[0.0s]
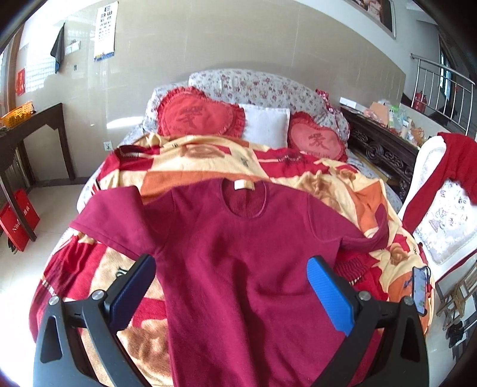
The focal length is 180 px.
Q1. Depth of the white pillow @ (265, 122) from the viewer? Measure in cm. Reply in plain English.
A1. The estimated depth of the white pillow @ (265, 122) from the camera is 85.1 centimeters.

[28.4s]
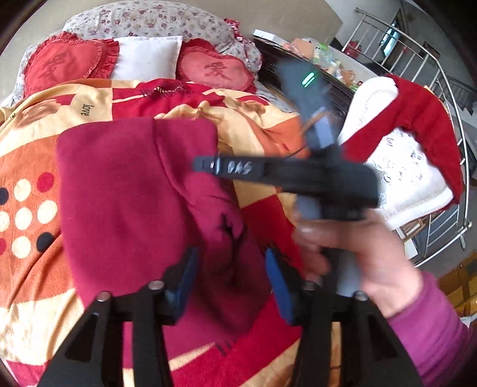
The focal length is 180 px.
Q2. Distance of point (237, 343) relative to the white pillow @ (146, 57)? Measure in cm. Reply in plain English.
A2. The segment joining the white pillow @ (146, 57) and point (237, 343) has a length of 82.8 centimeters.

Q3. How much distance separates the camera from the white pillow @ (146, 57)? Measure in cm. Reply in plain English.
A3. The z-distance from the camera to the white pillow @ (146, 57) is 46.0 centimeters.

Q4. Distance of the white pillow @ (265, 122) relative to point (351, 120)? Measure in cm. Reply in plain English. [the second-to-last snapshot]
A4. The straight-line distance between point (351, 120) and the white pillow @ (265, 122) is 92.1 centimeters.

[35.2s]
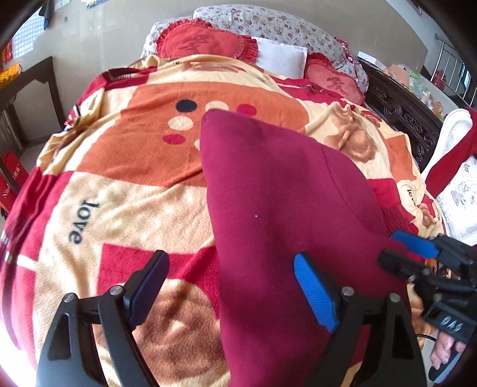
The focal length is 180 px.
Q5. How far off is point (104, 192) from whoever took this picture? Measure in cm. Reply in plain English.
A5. The distance from the camera to point (104, 192) comes out to 17.2 centimeters.

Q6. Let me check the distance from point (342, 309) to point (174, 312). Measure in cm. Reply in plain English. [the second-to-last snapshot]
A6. Measured in 3D, the distance from point (342, 309) to point (174, 312) is 7.6 centimeters.

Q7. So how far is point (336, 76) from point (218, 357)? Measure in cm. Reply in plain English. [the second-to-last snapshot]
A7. Measured point to point, point (336, 76) and point (218, 357) are 149.2 centimeters apart.

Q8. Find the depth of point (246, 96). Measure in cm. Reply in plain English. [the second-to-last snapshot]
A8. The distance from the camera to point (246, 96) comes out to 54.7 centimeters.

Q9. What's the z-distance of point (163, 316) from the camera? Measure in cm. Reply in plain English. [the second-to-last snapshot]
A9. The picture puts point (163, 316) at a depth of 6.1 centimeters.

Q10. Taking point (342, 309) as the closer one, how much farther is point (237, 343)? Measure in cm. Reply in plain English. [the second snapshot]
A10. Relative to point (342, 309), point (237, 343) is further back by 9.4 centimeters.

